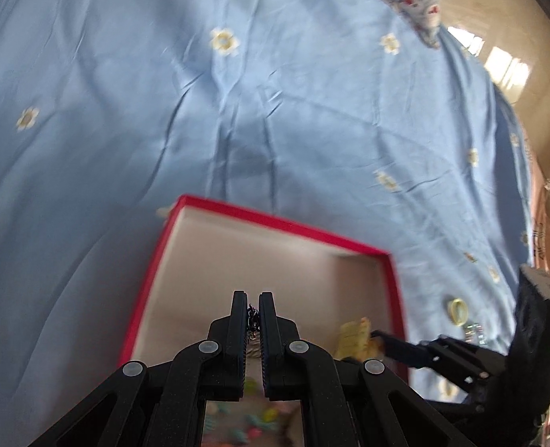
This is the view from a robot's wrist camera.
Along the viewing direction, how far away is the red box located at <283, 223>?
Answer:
0.211 meters.
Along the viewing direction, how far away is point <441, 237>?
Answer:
0.320 meters.
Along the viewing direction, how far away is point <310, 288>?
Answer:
0.208 meters.
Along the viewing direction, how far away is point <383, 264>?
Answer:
0.237 meters.
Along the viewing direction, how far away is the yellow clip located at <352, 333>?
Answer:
0.166 meters.
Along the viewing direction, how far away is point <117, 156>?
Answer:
0.241 meters.
